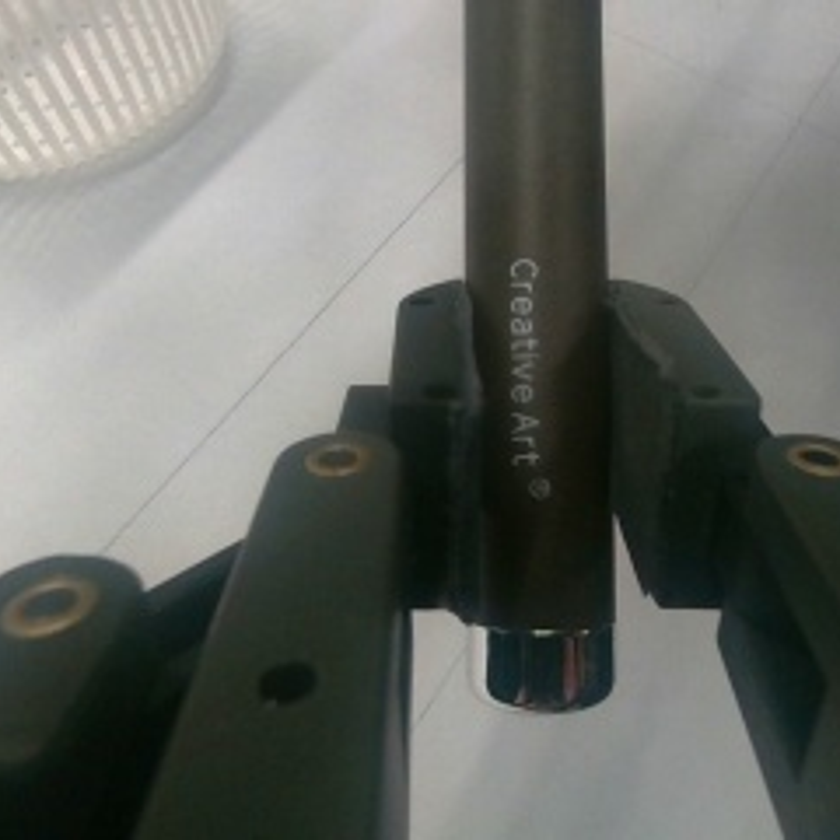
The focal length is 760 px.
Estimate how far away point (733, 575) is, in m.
0.082
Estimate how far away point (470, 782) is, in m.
0.179
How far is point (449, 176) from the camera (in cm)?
26.1
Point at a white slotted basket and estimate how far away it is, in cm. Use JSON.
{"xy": [8, 89], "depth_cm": 21.2}
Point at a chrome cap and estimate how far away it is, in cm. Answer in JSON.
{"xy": [540, 670], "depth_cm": 9.7}
